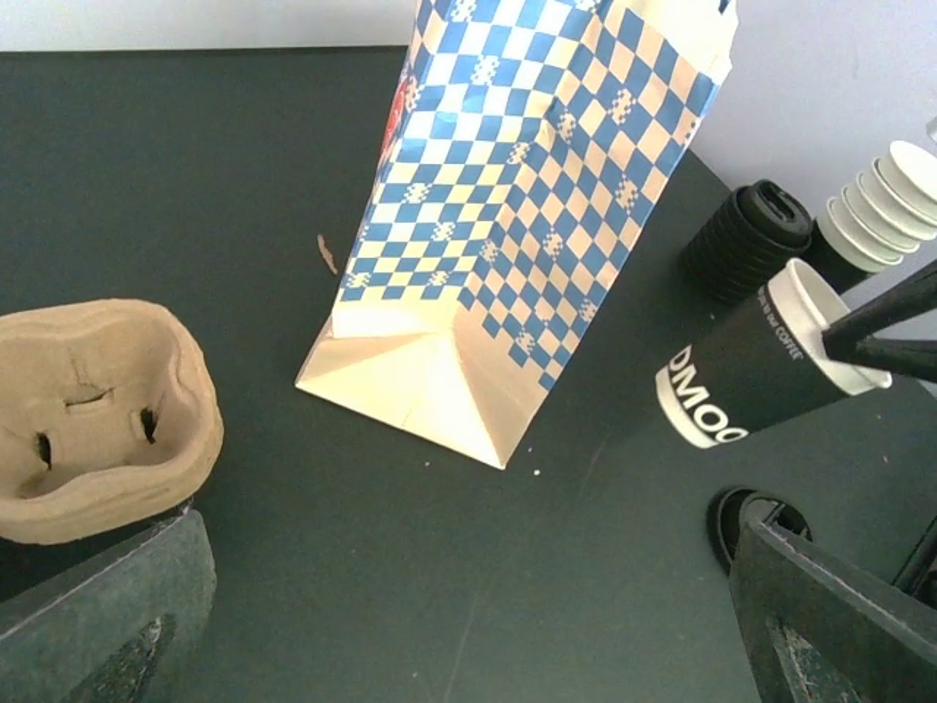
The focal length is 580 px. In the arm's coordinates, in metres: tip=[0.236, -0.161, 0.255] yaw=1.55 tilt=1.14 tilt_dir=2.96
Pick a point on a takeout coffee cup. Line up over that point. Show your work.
Takeout coffee cup: at (759, 372)
Where the gripper would land: below the image
Offset right in the image ≈ 0.205 m
Offset up in the image ≈ 0.160 m
Image right, in the arm's axes = (cos(yaw), sin(yaw)) = (cos(1.55), sin(1.55)) = (0.021, 1.000)
Image up, in the arm's axes = (-sin(yaw), cos(yaw)) = (-1.000, 0.021)
Move = offset right × image right + offset up × image up = 0.205 × (0.021, 1.000) + 0.160 × (-1.000, 0.021) = (-0.156, 0.208) m
Goal = tip + move = (0.236, -0.161) + (-0.156, 0.208) = (0.080, 0.047) m
Length of the move = √((-0.156)² + 0.208²) = 0.260 m
Already lined up (within 0.02 m)? 0.260 ≥ 0.02, so no
